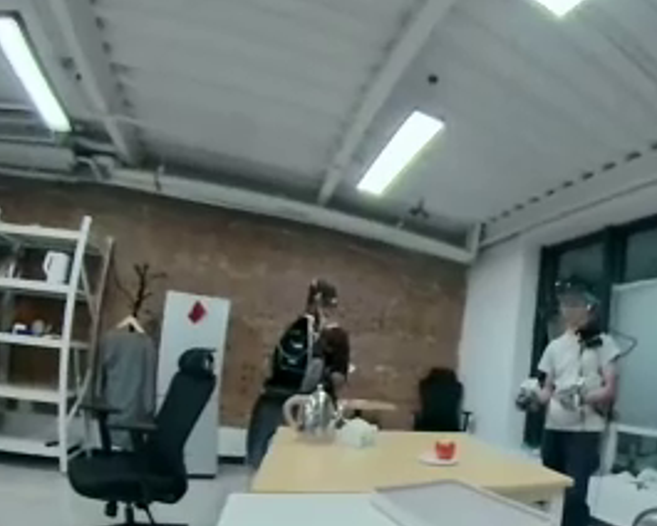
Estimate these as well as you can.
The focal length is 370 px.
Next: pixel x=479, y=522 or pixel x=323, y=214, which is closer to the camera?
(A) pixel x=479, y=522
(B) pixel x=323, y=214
(A) pixel x=479, y=522
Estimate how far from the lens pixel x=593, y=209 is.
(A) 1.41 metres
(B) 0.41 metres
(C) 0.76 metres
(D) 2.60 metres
(D) 2.60 metres
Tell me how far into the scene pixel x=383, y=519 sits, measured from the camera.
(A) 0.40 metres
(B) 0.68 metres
(B) 0.68 metres
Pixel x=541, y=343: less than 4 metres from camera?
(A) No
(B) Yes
(B) Yes
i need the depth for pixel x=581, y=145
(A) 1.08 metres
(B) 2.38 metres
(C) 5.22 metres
(B) 2.38 metres
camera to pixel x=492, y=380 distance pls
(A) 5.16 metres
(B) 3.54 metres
(B) 3.54 metres
